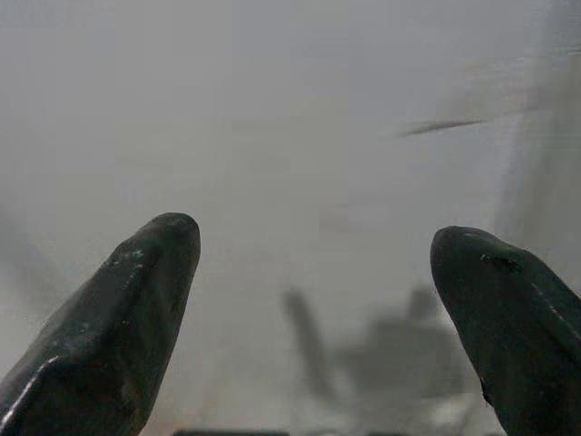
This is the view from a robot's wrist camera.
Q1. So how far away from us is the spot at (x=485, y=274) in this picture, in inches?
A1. ~3.0 inches

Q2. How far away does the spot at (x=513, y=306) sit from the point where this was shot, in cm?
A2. ~6.9 centimeters

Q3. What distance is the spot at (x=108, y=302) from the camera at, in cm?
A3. ~6.2 centimeters

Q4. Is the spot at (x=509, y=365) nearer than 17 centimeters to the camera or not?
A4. Yes

